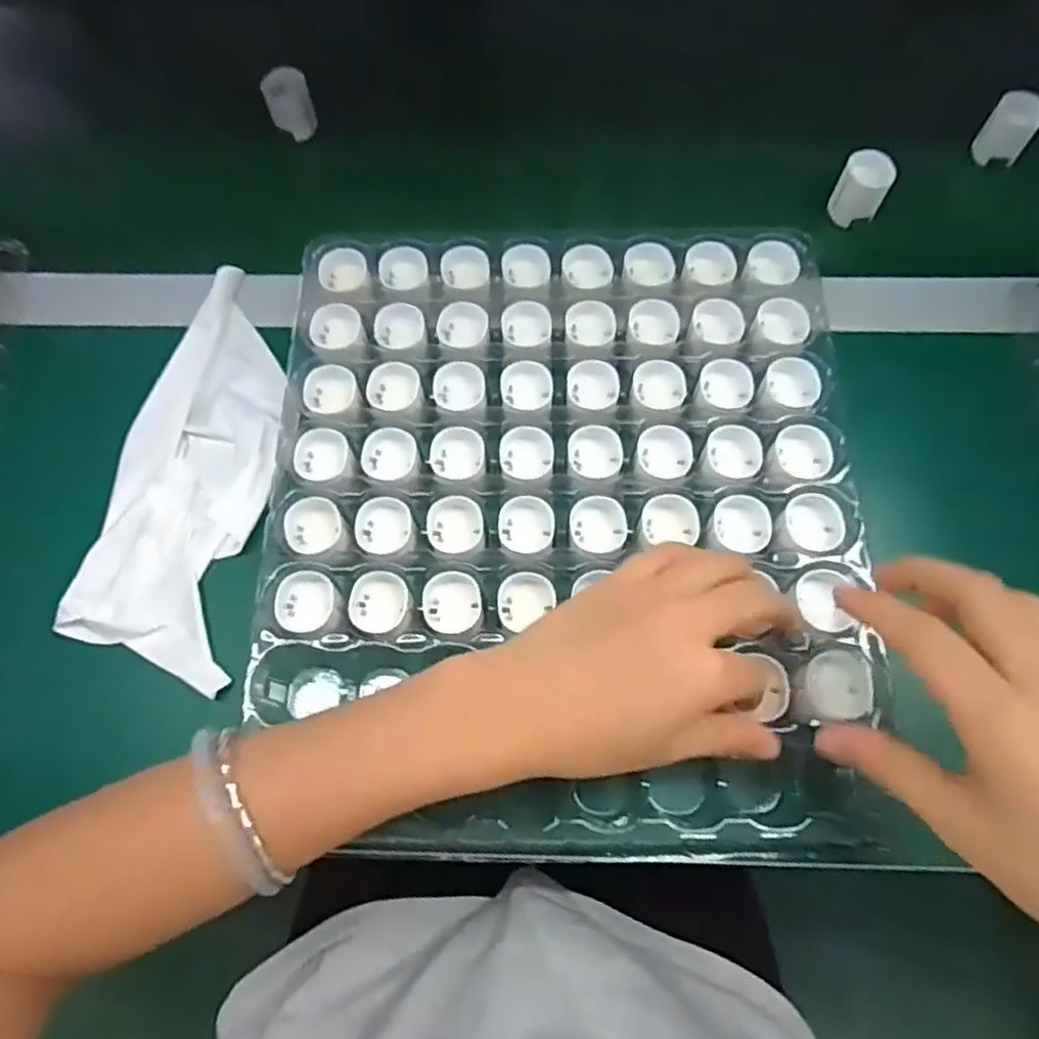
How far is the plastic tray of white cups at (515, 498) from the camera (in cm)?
37.2
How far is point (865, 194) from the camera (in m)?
0.455
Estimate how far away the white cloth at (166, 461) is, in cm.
40.9
